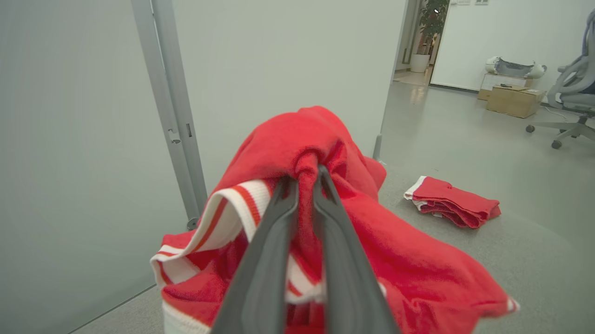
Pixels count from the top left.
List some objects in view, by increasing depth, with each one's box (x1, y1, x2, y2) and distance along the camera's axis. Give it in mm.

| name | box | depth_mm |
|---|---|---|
| folded red garment | [404, 176, 501, 229] | 468 |
| cardboard box | [486, 86, 546, 118] | 2436 |
| cardboard box | [477, 73, 533, 101] | 2993 |
| green potted plant | [410, 0, 449, 72] | 3758 |

